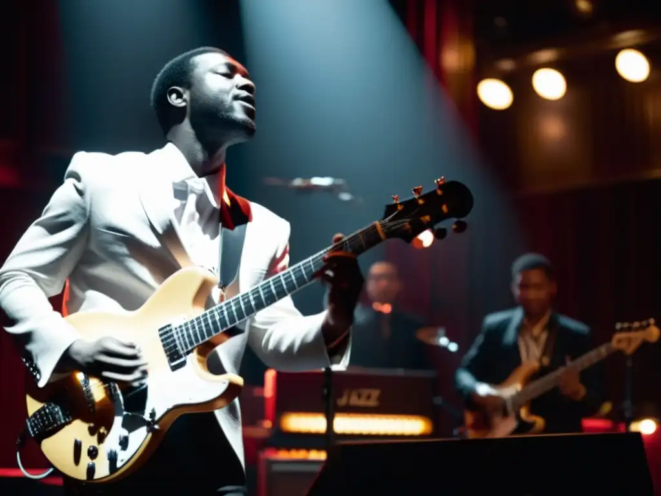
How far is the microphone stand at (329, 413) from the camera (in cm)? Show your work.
Endpoints: (326, 367), (329, 458)
Physical size ≈ 35.3 cm
Size in the image = √((329 − 326)² + (458 − 367)²) = 91 px
Focal length ≈ 870 px
Depth = focal length × physical size ÷ size in the image = 870 × 35.3 ÷ 91 = 337.5 cm
